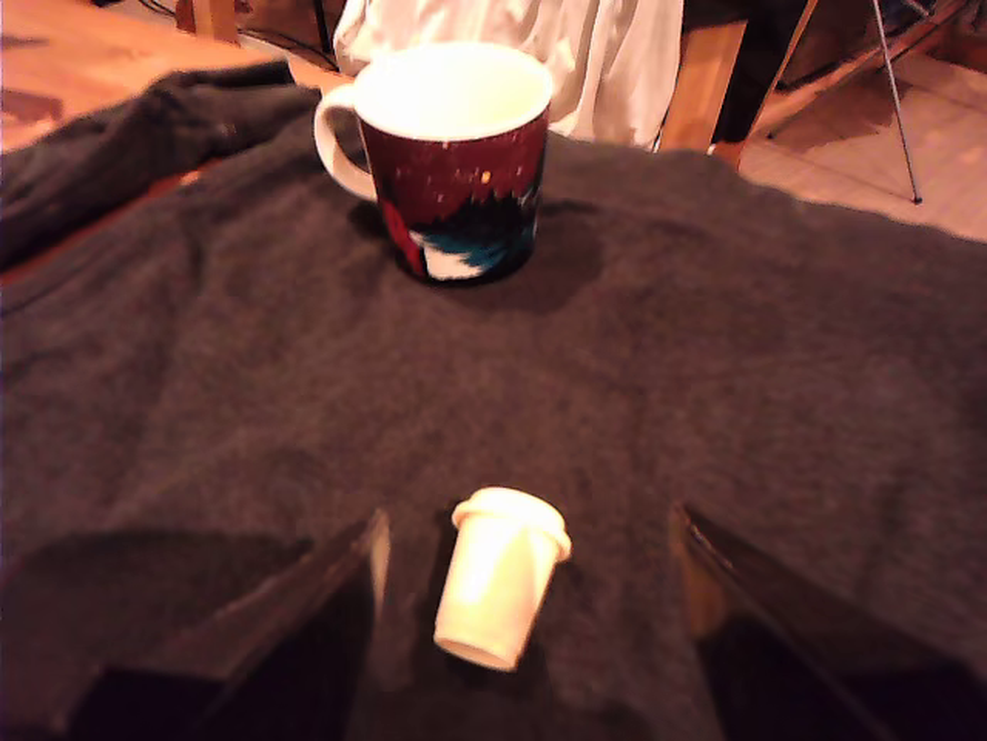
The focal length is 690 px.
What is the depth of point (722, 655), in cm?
10.3
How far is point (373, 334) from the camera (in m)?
0.29
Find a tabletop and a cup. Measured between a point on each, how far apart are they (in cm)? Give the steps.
Tabletop: pixel (801, 371), depth ≈ 27.8 cm
Cup: pixel (448, 153), depth ≈ 26.4 cm
Difference across the image ≈ 16.2 cm
Depth difference = 27.8 - 26.4 = 1.4 cm
Distance = √(difference across the image² + depth difference²) = √(16.2² + 1.4²) = 16.3 cm
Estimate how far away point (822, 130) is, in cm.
196.1
